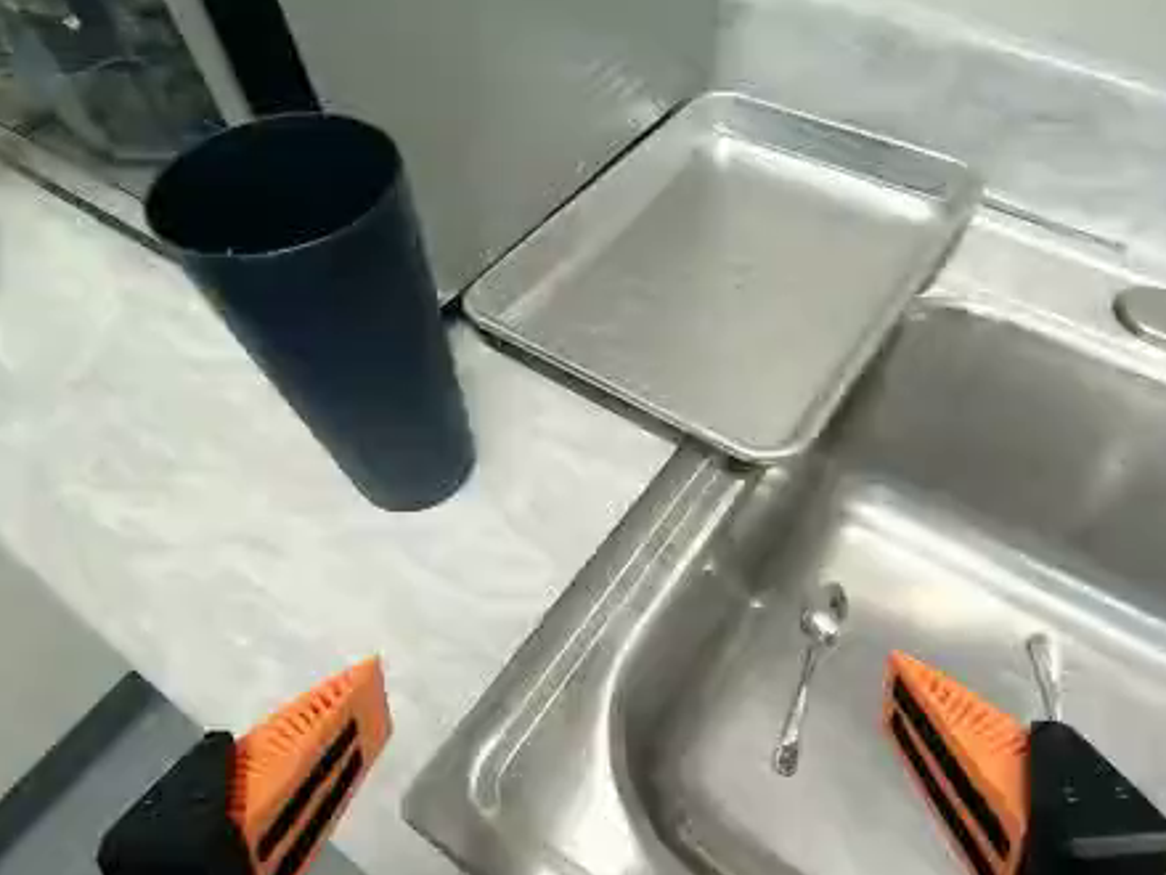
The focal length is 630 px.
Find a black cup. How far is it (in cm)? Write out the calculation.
Pixel: (284, 216)
Endpoints: (260, 368), (420, 241)
Apparent span = √((420 − 260)² + (368 − 241)²) = 204 px
True span ≈ 8.0 cm
Distance = focal length × true span / apparent span = 630 × 8.0 / 204 = 24.7 cm
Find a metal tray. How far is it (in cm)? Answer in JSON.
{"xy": [722, 282], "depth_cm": 43.2}
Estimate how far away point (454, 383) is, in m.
0.31
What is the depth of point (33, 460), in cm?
36.7
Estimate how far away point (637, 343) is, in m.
0.40
